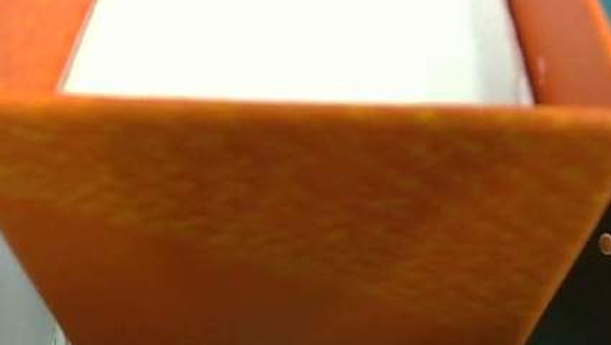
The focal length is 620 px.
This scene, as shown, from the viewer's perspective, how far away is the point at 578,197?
1.82 inches

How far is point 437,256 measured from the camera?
0.052 m

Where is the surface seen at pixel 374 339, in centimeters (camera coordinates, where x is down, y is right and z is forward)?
(1.7, 0.7, 6.1)

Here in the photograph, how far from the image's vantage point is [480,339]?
61 millimetres

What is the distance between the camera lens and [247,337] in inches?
2.41

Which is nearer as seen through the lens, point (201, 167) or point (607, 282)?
point (201, 167)

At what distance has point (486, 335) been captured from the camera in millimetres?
60

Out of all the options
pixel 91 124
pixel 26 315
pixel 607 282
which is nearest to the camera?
pixel 91 124

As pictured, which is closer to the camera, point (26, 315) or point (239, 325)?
point (239, 325)

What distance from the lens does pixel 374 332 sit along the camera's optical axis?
60 millimetres

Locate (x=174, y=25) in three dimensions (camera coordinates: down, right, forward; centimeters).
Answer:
(-1.5, -1.4, 6.6)

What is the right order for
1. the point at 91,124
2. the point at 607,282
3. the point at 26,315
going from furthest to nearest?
1. the point at 26,315
2. the point at 607,282
3. the point at 91,124

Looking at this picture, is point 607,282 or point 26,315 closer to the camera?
point 607,282

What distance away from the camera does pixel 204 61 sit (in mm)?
63

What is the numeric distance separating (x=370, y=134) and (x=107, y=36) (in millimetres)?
36

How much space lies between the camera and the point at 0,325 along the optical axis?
0.463m

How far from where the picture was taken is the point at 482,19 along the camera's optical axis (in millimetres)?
66

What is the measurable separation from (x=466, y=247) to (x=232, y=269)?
0.020 metres

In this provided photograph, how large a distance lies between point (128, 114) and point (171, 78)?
21 millimetres

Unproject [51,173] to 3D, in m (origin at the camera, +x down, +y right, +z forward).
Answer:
(0.000, -0.019, 0.046)
